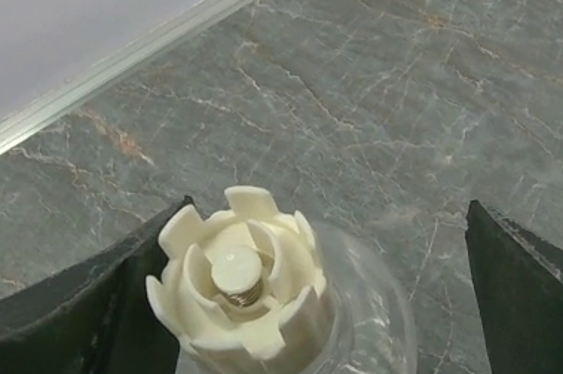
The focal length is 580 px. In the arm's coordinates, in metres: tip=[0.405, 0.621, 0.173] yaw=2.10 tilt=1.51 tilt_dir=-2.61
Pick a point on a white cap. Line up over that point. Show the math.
White cap: at (242, 291)
Where the gripper would land: (341, 372)
Error right in the picture ≈ -0.016 m
Error up in the picture ≈ -0.030 m (as if seen from straight overhead; perspective puts the point's pixel above the landing spot)
Picture right, in the arm's axes = (cos(yaw), sin(yaw)) = (cos(2.10), sin(2.10)) = (-0.505, 0.863)
Picture up, in the arm's axes = (-sin(yaw), cos(yaw)) = (-0.863, -0.505)
Move = error right × picture right + error up × picture up = -0.016 × (-0.505, 0.863) + (-0.030) × (-0.863, -0.505) = (0.034, 0.001) m
New position = tip + move = (0.405, 0.621) + (0.034, 0.001) = (0.439, 0.622) m
Distance to move = √(0.034² + 0.001²) = 0.034 m
Already lined up (within 0.02 m)? 0.034 ≥ 0.02, so no
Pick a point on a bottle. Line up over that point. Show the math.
Bottle: at (288, 316)
Where the gripper would land: (341, 372)
Error right in the picture ≈ -0.007 m
Error up in the picture ≈ -0.034 m (as if seen from straight overhead; perspective puts the point's pixel above the landing spot)
Picture right, in the arm's axes = (cos(yaw), sin(yaw)) = (cos(2.10), sin(2.10)) = (-0.505, 0.863)
Picture up, in the arm's axes = (-sin(yaw), cos(yaw)) = (-0.863, -0.505)
Move = error right × picture right + error up × picture up = -0.007 × (-0.505, 0.863) + (-0.034) × (-0.863, -0.505) = (0.033, 0.011) m
New position = tip + move = (0.405, 0.621) + (0.033, 0.011) = (0.438, 0.632) m
Distance to move = √(0.033² + 0.011²) = 0.035 m
Already lined up (within 0.02 m)? 0.035 ≥ 0.02, so no
